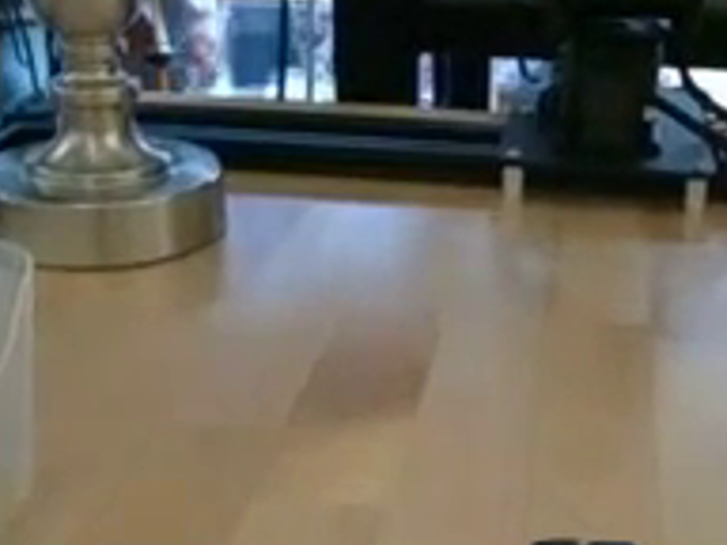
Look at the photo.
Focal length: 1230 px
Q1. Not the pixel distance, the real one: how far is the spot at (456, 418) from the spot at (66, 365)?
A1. Straight line: 0.161 meters.

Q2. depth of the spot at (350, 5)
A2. I'd estimate 1.095 meters.

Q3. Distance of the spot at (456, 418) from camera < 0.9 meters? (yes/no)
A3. Yes.

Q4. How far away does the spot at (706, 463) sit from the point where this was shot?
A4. About 0.433 meters.

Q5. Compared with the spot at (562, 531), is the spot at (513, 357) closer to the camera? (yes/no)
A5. No.

